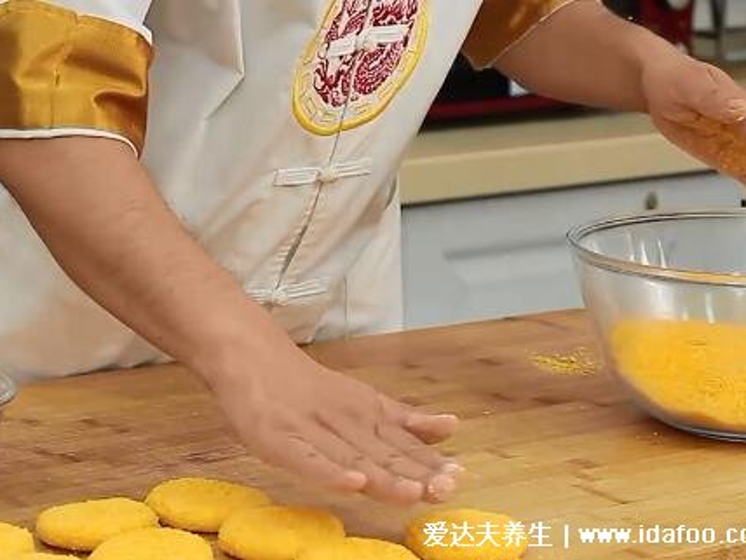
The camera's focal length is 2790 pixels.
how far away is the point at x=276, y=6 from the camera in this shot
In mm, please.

1902 millimeters.

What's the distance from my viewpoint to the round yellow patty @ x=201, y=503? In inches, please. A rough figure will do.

Its depth is about 67 inches.

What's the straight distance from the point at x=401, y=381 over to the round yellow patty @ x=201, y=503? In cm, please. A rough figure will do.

It comes to 34 centimeters.

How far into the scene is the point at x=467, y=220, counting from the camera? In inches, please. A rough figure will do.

Roughly 115 inches from the viewpoint.

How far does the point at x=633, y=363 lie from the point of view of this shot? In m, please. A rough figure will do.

That's 1.90 meters.

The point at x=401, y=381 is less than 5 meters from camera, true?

Yes

